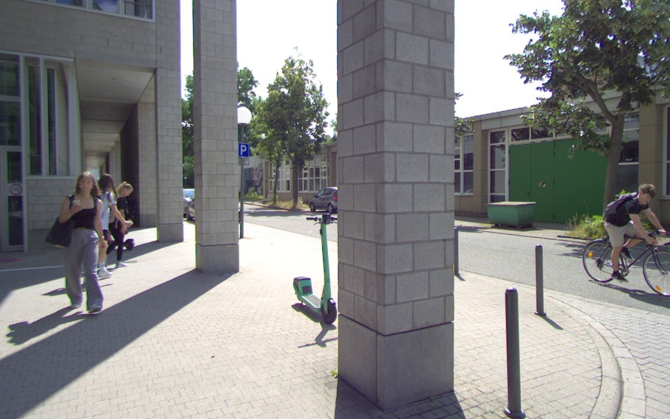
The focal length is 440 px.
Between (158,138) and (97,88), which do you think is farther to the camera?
(97,88)

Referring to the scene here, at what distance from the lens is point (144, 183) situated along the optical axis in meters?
17.3

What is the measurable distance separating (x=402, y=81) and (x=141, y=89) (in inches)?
568

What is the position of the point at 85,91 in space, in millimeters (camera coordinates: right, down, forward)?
(-8596, -3933, 15231)

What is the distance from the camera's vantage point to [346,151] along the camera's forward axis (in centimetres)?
341

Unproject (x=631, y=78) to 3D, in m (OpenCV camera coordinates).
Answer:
(8.23, -3.49, 12.08)

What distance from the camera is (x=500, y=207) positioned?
17261 millimetres

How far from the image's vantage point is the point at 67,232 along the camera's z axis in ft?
16.8

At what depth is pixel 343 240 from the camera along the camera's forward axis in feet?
11.4

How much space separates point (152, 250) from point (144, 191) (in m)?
7.29

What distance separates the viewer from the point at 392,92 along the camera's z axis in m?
2.95

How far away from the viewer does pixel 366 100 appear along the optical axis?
314cm

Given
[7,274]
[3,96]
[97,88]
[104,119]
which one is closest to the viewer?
[7,274]

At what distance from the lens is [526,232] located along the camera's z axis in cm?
1514

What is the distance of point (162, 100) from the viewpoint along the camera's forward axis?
12320 millimetres

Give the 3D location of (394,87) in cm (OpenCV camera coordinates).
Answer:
(40, -80, 297)

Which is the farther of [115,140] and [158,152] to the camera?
[115,140]

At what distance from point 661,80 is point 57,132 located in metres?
17.0

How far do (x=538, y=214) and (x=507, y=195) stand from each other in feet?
5.77

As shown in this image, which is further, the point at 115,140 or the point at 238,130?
the point at 115,140

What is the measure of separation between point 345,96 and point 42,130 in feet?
35.0

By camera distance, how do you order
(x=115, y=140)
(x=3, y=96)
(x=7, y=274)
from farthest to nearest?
(x=115, y=140) → (x=3, y=96) → (x=7, y=274)

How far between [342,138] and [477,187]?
19.8 metres
